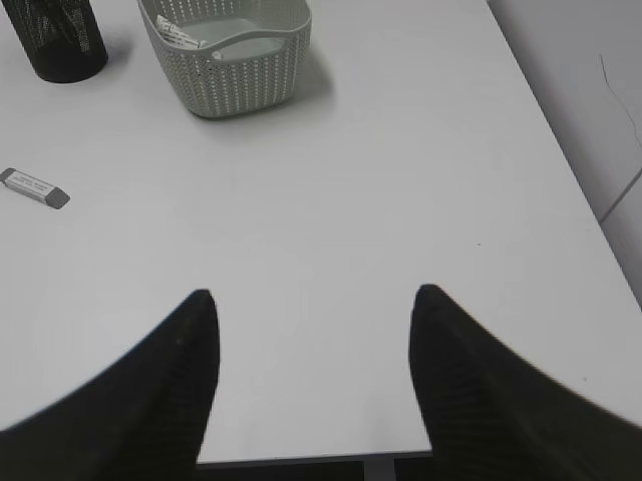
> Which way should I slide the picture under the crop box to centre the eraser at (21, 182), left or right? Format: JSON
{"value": "right"}
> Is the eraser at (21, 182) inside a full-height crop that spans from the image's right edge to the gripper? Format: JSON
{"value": "no"}
